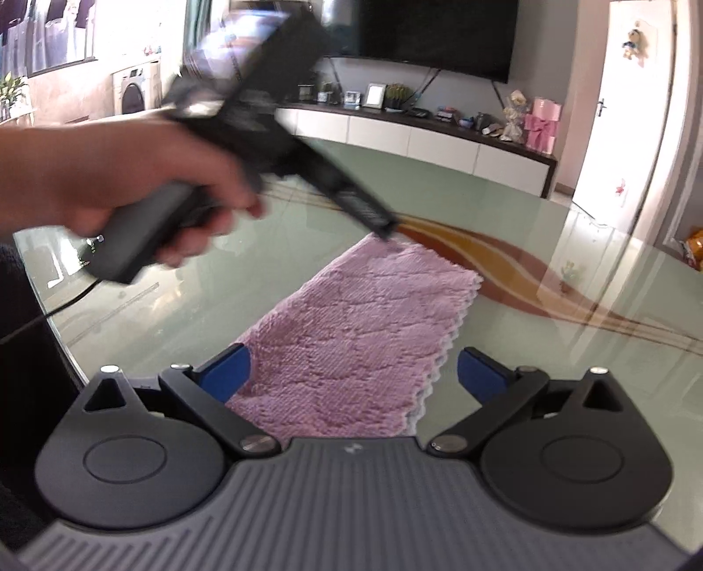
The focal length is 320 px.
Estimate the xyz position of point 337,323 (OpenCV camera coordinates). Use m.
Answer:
(-0.011, 0.037, 0.217)

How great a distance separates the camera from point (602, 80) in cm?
173.6

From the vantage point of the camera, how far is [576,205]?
2332 millimetres

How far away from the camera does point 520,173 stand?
4.745 ft

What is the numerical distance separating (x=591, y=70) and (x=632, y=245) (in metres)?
2.496

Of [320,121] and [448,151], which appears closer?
[448,151]

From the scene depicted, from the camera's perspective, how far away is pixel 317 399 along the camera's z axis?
0.164 metres

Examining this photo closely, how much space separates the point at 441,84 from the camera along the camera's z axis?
169.0 cm

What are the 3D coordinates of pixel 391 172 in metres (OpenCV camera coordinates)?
(0.066, -0.168, 0.548)

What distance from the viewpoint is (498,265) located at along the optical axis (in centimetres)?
32.0

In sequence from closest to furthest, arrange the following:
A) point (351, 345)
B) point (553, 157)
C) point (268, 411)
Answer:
1. point (268, 411)
2. point (351, 345)
3. point (553, 157)

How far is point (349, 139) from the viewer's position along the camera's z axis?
179.4 centimetres

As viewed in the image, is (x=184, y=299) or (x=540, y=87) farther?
(x=540, y=87)

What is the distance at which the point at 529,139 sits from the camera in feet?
4.884

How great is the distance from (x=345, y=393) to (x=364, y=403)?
0.012 metres

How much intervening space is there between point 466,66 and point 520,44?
1.224 ft

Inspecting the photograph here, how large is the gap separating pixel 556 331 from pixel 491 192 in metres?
0.362

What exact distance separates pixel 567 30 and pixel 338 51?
1.437m

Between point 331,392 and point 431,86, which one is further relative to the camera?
point 431,86

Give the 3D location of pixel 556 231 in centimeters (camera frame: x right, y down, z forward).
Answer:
(31.3, -5.8, 42.9)

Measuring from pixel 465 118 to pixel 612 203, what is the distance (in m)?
1.377

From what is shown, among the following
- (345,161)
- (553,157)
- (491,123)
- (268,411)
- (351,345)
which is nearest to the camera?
(268,411)

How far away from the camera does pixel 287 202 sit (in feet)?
1.304
